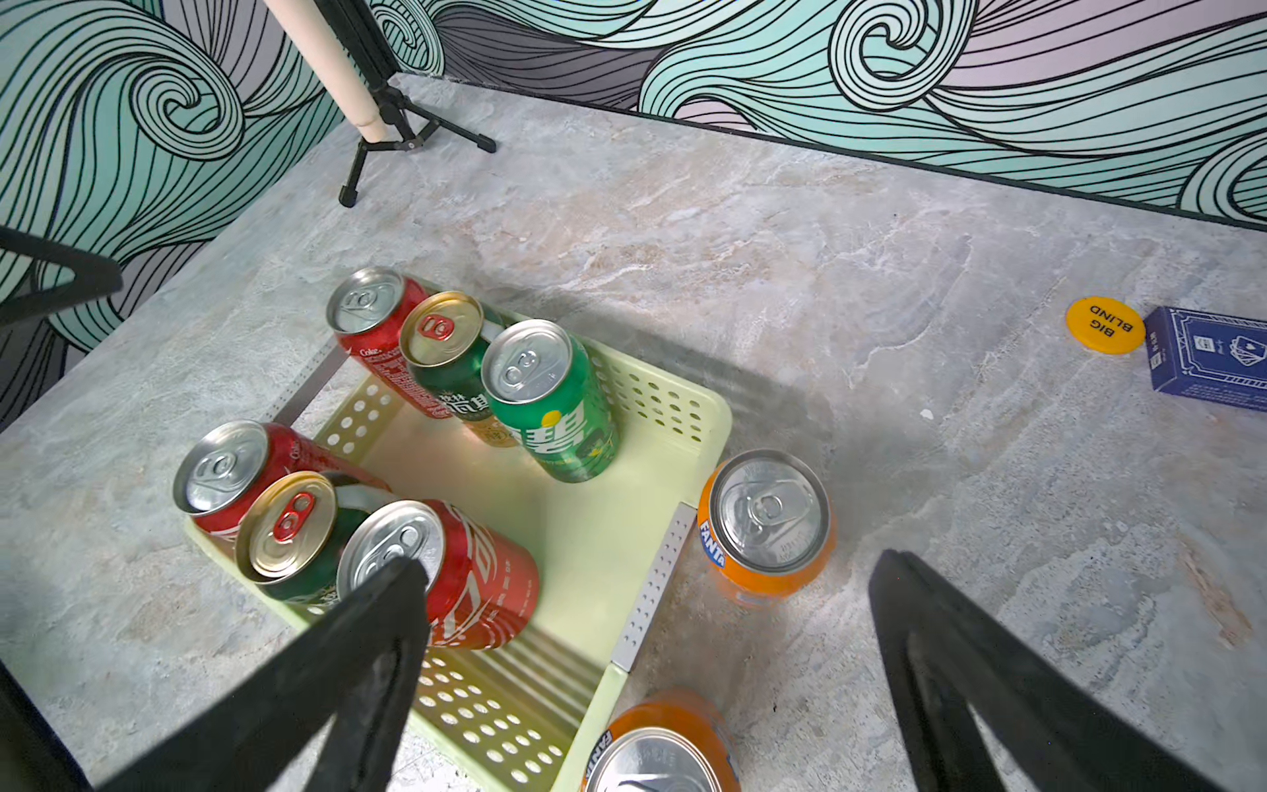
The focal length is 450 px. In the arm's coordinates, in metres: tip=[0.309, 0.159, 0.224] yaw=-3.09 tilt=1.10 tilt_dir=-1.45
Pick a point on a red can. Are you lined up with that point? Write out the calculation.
Red can: pixel (373, 322)
Going straight down, the gripper lands at: (692, 709)
Error right in the image ≈ -0.200 m
Error up in the image ≈ 0.199 m
Image right, in the arm's axes = (cos(yaw), sin(yaw)) = (cos(-3.09), sin(-3.09)) = (-0.999, -0.052)
Image up, in the arm's axes = (-sin(yaw), cos(yaw)) = (0.052, -0.999)
Move = error right · image right + error up · image up = -0.200 · (-0.999, -0.052) + 0.199 · (0.052, -0.999) = (0.210, -0.188) m
Goal = tip + move = (0.309, 0.159) + (0.210, -0.188) = (0.519, -0.029) m
Distance to move = √(0.210² + (-0.188)²) = 0.282 m
Lined up (within 0.02 m)? 0.282 ≥ 0.02, so no
